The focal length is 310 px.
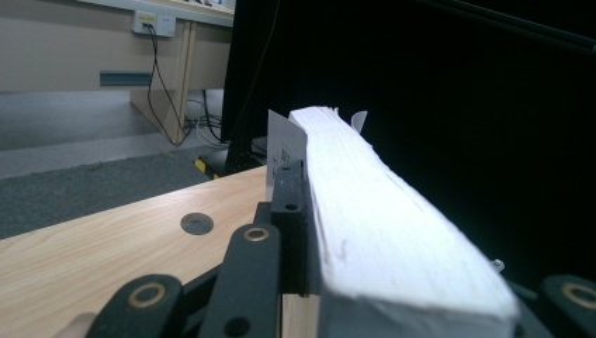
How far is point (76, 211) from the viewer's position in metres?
1.159

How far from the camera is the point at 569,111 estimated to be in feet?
2.691

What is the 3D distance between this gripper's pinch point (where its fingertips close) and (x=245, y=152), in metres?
1.600

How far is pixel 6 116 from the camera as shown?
1503mm

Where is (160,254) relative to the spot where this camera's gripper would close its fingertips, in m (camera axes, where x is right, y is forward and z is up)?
(-0.194, 0.292, -0.106)

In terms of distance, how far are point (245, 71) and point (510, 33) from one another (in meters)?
1.042

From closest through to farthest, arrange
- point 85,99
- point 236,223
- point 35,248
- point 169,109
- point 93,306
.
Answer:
point 93,306
point 35,248
point 236,223
point 169,109
point 85,99

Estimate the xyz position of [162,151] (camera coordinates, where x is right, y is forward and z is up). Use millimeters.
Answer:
(-747, 1662, 95)

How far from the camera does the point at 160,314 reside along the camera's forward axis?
5.3 centimetres

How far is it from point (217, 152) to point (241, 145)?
0.217m

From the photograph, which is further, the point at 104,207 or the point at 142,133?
the point at 142,133

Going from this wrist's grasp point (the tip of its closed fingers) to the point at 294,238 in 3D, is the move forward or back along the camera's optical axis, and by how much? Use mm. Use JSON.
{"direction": "back", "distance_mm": 30}

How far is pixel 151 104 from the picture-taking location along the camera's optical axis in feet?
5.286

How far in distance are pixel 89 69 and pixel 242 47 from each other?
0.640 m

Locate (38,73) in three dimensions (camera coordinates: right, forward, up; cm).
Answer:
(-98.5, 114.4, 35.8)

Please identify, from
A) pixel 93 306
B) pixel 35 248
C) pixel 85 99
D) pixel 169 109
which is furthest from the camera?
pixel 85 99

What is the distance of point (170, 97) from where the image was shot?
1601 millimetres

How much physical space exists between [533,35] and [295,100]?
1.042 m

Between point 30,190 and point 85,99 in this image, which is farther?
point 85,99

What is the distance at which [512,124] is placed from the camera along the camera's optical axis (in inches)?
35.93

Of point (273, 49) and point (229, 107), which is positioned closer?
point (273, 49)

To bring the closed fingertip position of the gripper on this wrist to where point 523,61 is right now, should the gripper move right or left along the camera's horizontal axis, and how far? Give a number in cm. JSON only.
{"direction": "right", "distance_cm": 63.9}

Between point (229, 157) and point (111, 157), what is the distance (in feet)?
1.881

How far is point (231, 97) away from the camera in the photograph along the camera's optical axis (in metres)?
1.518

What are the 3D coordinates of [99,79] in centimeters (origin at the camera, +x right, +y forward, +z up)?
(-85.6, 129.5, 38.1)

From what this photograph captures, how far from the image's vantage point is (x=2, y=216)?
105.2cm

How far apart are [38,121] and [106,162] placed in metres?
0.474
